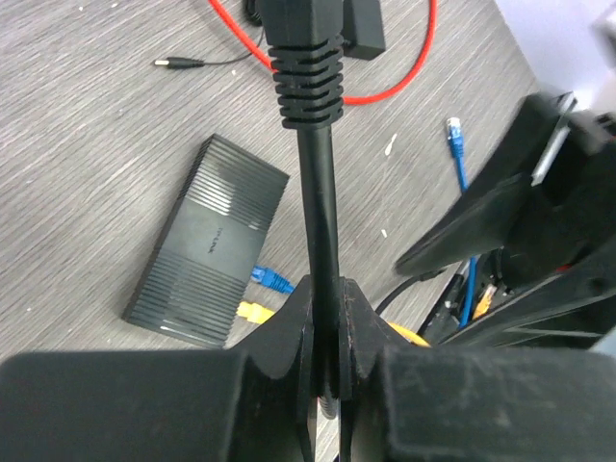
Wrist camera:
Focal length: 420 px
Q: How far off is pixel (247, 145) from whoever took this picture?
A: 338 mm
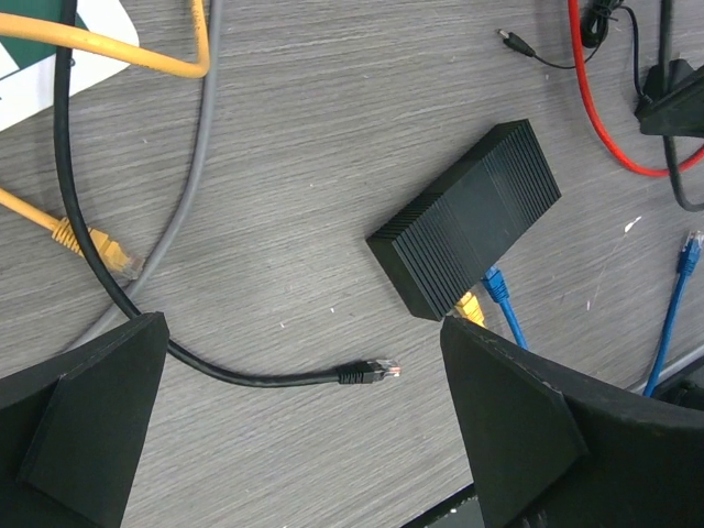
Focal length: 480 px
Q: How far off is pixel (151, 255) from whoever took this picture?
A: 239 mm
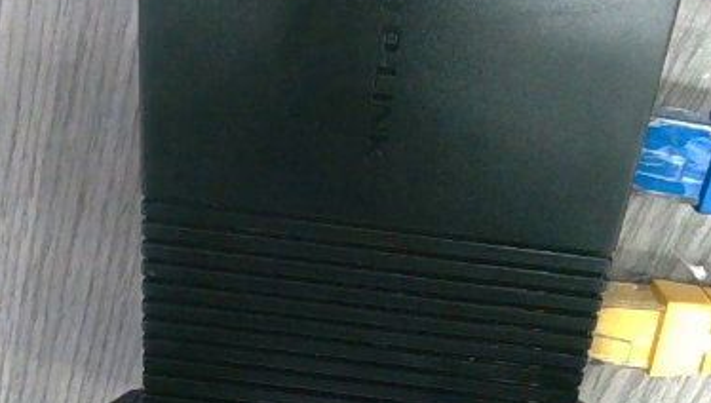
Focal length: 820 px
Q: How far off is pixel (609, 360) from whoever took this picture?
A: 127 mm
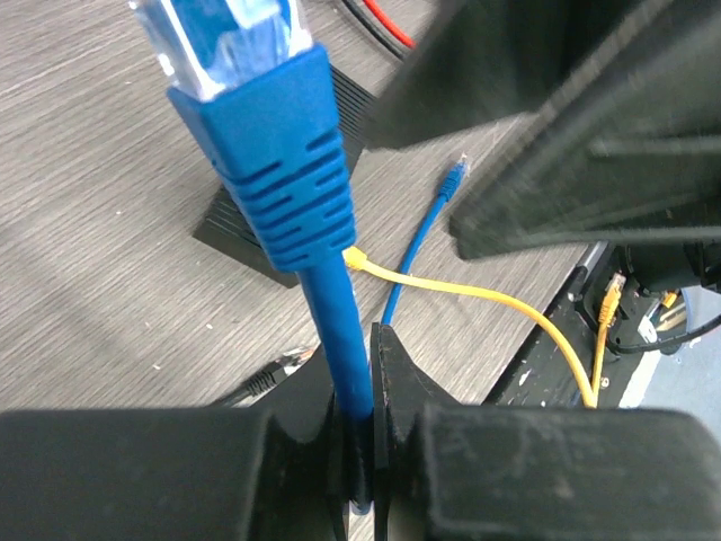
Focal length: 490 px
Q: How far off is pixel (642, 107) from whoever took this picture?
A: 99 mm
